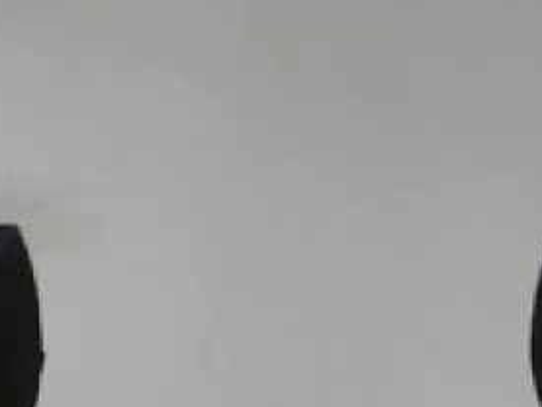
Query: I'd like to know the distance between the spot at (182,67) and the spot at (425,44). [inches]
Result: 4.4
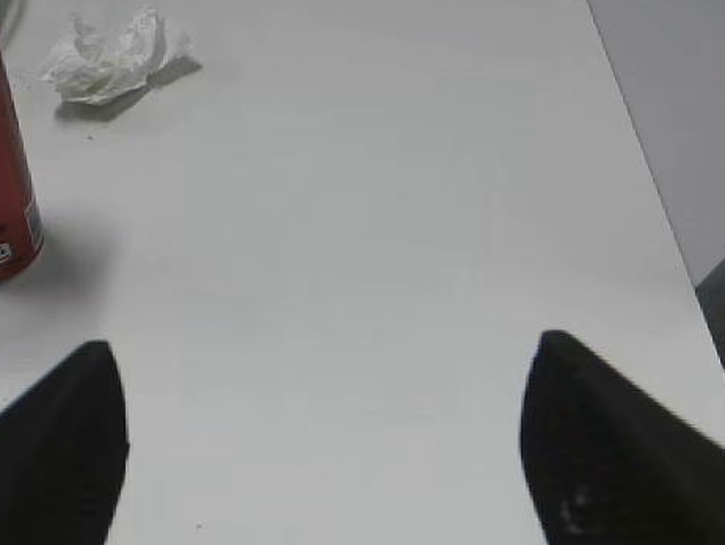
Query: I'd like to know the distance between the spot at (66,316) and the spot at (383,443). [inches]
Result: 6.4
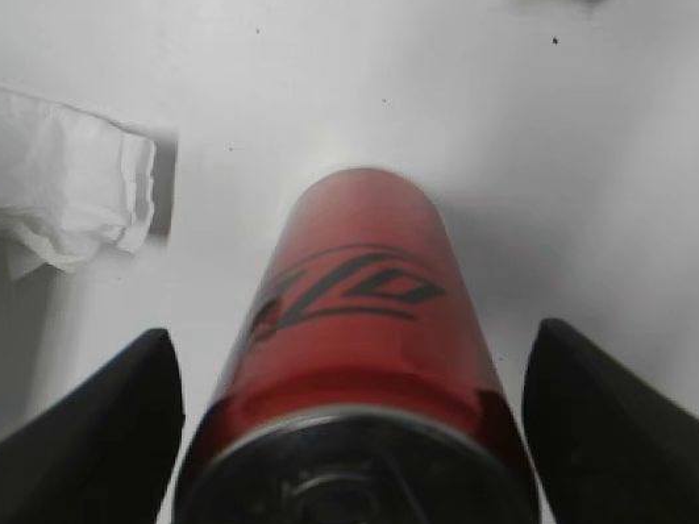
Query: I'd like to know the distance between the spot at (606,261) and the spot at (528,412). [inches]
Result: 4.6
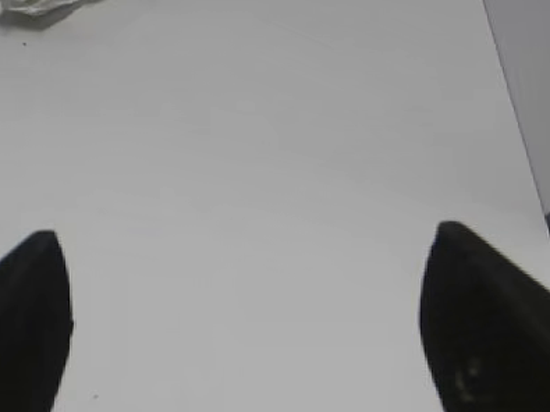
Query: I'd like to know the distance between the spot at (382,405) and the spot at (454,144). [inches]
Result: 7.4
